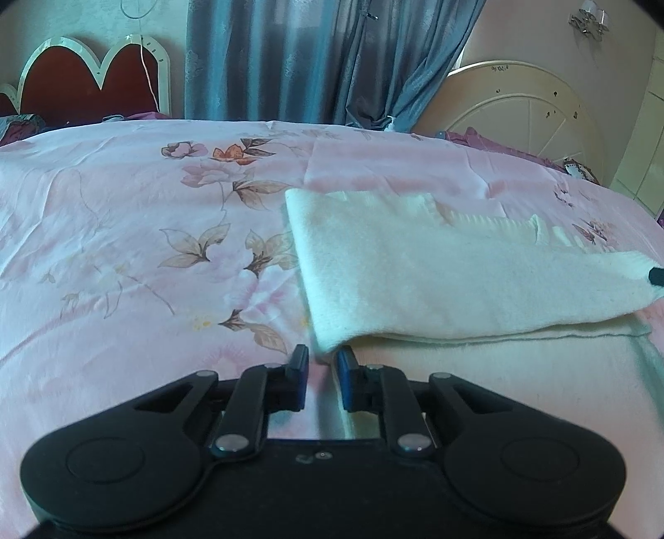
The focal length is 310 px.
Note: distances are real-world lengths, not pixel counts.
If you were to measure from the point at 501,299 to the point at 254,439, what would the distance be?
0.211 m

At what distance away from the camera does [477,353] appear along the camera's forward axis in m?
0.171

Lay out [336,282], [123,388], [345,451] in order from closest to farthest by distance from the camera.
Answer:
[345,451]
[123,388]
[336,282]

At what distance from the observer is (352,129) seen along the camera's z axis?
42.9 centimetres

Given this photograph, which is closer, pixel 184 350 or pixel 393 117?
pixel 184 350

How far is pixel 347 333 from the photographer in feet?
0.512

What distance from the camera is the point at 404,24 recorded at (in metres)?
1.063

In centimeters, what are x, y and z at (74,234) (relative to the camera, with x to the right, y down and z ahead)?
(-21.1, -3.9, 19.5)

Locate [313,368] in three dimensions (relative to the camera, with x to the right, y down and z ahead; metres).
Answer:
(-0.005, 0.045, 0.154)

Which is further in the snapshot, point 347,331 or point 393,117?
point 393,117

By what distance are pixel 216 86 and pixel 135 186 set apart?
4.225 ft

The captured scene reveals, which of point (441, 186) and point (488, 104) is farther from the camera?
point (488, 104)

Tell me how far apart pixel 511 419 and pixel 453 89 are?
1768 millimetres

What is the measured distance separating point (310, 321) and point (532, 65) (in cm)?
205.5

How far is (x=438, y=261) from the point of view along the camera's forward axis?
0.228m

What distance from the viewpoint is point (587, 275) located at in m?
0.254

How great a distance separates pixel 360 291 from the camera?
186 mm

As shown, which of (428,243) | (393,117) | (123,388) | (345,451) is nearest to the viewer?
(345,451)

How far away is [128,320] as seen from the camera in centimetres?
15.4

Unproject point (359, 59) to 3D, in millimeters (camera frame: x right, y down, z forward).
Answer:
(163, -1038, 1167)

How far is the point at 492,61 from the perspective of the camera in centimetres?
118.6

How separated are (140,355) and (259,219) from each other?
139mm

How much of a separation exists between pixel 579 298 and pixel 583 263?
0.087 meters
